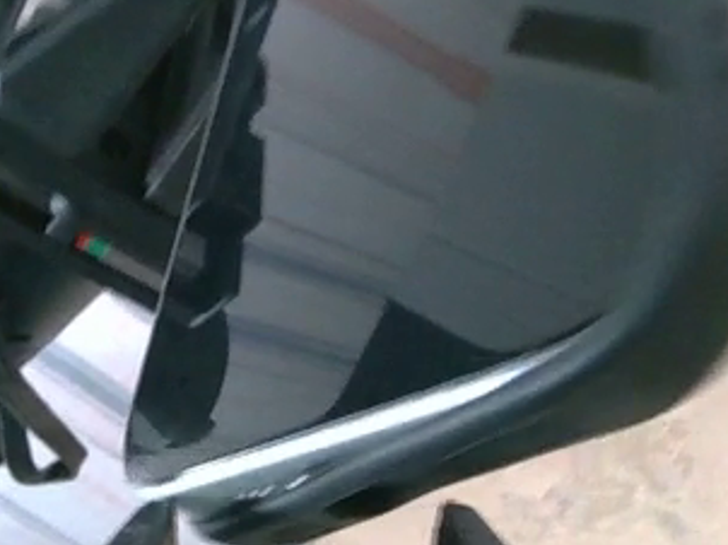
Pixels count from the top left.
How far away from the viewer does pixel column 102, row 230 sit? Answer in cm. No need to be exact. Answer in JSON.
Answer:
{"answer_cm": 18}
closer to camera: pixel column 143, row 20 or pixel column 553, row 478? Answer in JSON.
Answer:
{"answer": "pixel column 143, row 20"}
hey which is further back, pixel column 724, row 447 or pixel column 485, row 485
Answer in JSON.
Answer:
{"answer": "pixel column 485, row 485"}
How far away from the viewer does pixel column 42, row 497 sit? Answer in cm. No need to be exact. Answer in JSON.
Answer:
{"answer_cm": 70}
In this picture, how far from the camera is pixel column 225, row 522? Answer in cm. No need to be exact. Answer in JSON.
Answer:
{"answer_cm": 9}
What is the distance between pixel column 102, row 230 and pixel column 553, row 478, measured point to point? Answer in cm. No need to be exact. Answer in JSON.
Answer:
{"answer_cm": 41}
